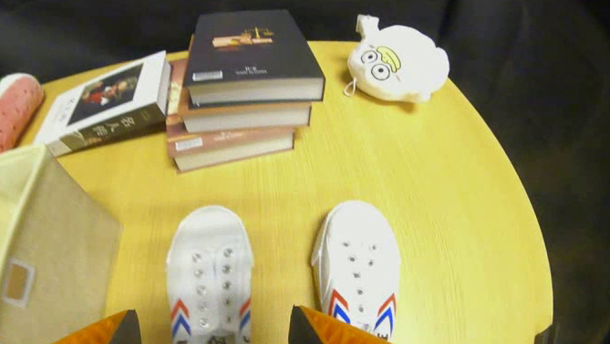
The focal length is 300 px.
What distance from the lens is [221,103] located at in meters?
0.36

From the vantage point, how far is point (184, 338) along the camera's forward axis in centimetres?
19.6

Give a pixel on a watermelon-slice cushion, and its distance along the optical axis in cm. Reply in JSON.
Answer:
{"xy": [3, 116], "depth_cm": 34.0}

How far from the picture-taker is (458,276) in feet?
1.07

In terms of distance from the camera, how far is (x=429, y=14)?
789mm

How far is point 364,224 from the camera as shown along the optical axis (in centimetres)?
30.3

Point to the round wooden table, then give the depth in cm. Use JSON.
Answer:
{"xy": [444, 221], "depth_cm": 37.6}

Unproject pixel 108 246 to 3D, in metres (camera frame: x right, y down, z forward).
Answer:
(-0.225, 0.100, 0.283)

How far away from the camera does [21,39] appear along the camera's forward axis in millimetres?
445

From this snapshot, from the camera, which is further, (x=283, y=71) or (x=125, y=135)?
(x=125, y=135)

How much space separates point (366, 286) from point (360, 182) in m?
0.18

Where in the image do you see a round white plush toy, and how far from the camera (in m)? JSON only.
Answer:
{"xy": [397, 64], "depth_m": 0.470}

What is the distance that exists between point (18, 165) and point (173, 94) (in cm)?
29.8

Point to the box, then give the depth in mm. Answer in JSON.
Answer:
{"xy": [5, 267], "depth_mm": 117}

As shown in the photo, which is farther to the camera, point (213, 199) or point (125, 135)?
point (125, 135)

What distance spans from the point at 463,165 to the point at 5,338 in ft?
1.96

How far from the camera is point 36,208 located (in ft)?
0.53

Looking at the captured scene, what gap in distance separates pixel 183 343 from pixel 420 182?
373 millimetres

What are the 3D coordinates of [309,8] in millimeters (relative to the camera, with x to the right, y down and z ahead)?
(49, -494, 691)

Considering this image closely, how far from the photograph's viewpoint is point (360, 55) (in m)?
0.50

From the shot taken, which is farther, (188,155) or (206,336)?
(188,155)
